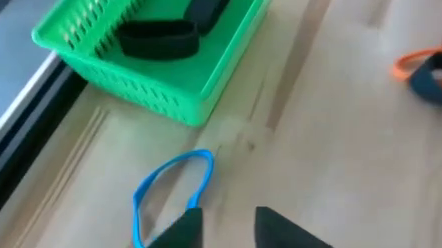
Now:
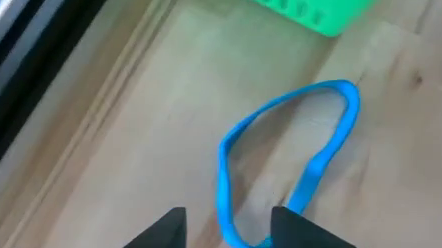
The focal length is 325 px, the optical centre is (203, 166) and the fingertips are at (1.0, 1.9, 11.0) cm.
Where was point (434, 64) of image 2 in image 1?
[260, 137]
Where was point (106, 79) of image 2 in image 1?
[65, 161]
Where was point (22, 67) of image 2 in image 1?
[14, 155]
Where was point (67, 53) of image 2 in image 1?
[42, 145]
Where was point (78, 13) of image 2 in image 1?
[49, 121]
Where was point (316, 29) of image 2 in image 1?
[187, 123]
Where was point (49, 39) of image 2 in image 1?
[31, 137]
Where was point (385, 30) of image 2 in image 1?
[229, 120]
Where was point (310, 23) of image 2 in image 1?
[183, 120]
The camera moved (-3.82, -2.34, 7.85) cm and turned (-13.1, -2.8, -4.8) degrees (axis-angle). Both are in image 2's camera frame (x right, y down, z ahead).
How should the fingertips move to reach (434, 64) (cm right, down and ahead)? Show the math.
Match in image 1: (260, 137)
Lens distortion: small
Corrected for the turn = (260, 137) rotated by (13.1, 2.8, 4.8) degrees = (285, 64)
Parallax in x = 285 - 434 = -149 px
Pixels from centre = 285 - 203 = 82 px
Depth = (focal length × move right - pixels from centre × move ahead) / parallax = (325 × (-3.82) - 82 × 7.85) / (-149) = (-1241.5 - 643.7) / (-149) = -1885.2 / (-149) = 12.7 cm
Right of the camera ≈ 9.2 cm
Down from the camera ≈ -4.0 cm
Offset = (right, down, depth) - fingertips = (9.2, -4.0, 12.7) - (1.0, 1.9, 11.0) = (8.2, -5.9, 1.7) cm
Is that point where the fingertips would close? no
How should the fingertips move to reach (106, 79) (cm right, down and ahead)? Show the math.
Match in image 1: (65, 161)
Lens distortion: small
Corrected for the turn = (65, 161) rotated by (13.1, 2.8, 4.8) degrees = (83, 75)
Parallax in x = 83 - 106 = -23 px
Pixels from centre = 83 - 203 = -120 px
Depth = (focal length × move right - pixels from centre × move ahead) / parallax = (325 × (-3.82) - (-120) × 7.85) / (-23) = (-1241.5 - (-942)) / (-23) = -299.5 / (-23) = 13.0 cm
Right of the camera = (x - centre x) × depth / focal length = (106 - 203) × 13.0 / 325 = -3.9 cm
Down from the camera = (y - centre y) × depth / focal length = (79 - 166) × 13.0 / 325 = -3.5 cm
Offset = (right, down, depth) - fingertips = (-3.9, -3.5, 13.0) - (1.0, 1.9, 11.0) = (-4.9, -5.4, 2.0) cm
Is that point where the fingertips would close? no
